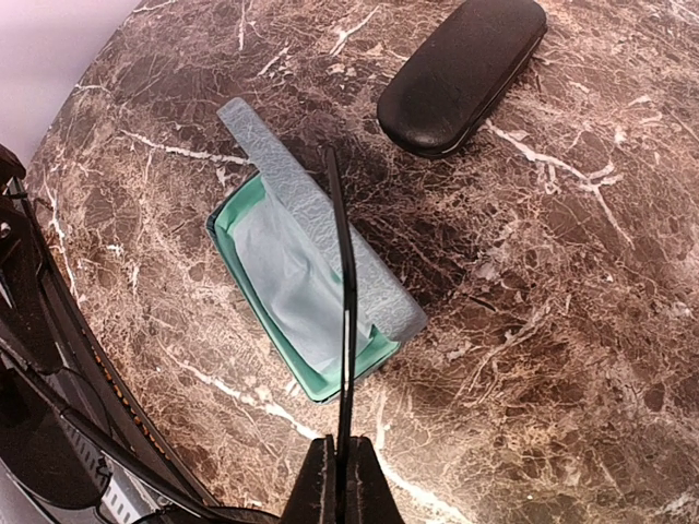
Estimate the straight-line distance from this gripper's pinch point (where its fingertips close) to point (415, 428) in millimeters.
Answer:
127

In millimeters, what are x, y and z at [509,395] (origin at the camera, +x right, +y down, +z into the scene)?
(97, 76, 189)

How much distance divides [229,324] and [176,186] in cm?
14.4

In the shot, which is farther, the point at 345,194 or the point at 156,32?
the point at 156,32

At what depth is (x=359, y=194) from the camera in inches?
9.81

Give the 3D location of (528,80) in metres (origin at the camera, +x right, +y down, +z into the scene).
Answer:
(0.136, -0.132, 0.225)

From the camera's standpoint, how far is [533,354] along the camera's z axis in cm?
19.0

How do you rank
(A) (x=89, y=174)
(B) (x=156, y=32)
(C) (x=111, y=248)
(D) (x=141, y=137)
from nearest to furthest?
(C) (x=111, y=248) < (D) (x=141, y=137) < (A) (x=89, y=174) < (B) (x=156, y=32)

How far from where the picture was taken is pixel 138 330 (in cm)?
29.3

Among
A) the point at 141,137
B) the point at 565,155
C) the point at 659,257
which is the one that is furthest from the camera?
the point at 141,137

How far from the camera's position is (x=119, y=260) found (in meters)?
0.32

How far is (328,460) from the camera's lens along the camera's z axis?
0.08m

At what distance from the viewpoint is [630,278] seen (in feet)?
0.58

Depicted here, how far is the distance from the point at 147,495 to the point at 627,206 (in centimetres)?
42.3

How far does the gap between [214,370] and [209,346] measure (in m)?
0.02

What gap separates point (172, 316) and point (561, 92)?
1.127 ft

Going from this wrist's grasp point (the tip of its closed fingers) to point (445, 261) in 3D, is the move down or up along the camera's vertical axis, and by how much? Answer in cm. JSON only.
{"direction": "up", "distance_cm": 5.3}

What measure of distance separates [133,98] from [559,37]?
0.46m

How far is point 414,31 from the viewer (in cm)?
26.6

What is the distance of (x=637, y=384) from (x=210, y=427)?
0.29 m

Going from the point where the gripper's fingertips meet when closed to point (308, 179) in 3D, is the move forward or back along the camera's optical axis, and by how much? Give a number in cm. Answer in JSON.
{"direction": "forward", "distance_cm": 7.3}

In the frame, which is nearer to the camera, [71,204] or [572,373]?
[572,373]

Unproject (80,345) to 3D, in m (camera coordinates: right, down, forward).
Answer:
(-0.270, 0.086, 0.320)

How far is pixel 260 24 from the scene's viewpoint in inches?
13.15

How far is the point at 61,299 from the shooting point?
1.138ft

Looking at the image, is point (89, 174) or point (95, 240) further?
point (89, 174)

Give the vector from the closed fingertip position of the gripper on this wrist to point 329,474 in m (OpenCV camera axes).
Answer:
(-0.003, -0.005, -0.020)
